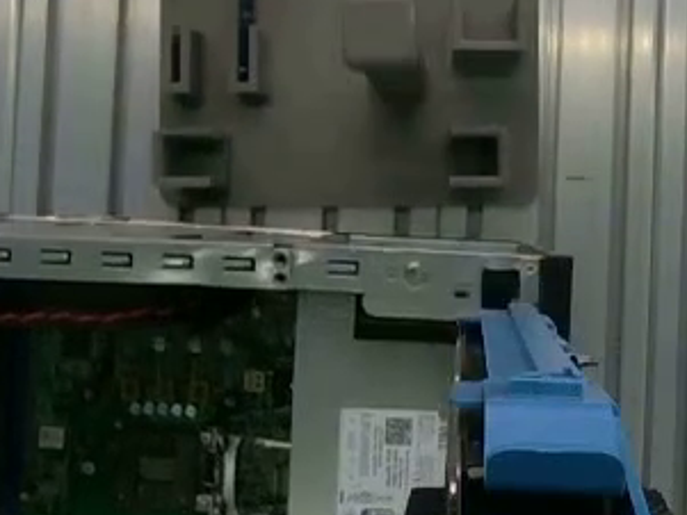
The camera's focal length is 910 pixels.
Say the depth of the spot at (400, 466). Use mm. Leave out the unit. 347
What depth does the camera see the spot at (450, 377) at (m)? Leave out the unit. 0.344
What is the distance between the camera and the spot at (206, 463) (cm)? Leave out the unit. 50.1
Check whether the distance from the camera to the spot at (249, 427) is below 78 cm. yes
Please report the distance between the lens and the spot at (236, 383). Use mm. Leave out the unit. 498
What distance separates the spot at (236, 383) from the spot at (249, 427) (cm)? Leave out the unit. 2.4
